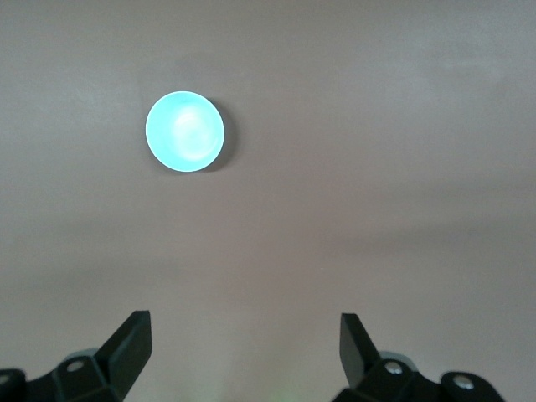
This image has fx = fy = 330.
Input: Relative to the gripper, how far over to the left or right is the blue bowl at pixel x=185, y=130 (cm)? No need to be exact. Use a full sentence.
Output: The sideways correction needed to align the end effector with the blue bowl at pixel x=185, y=130 is 12 cm left.
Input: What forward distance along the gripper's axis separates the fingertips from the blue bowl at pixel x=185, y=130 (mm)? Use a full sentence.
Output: Along the gripper's pointing direction, the blue bowl at pixel x=185, y=130 lies ahead of the fingertips by 385 mm.
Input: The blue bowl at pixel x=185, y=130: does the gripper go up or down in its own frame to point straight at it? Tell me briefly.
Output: Shift up.
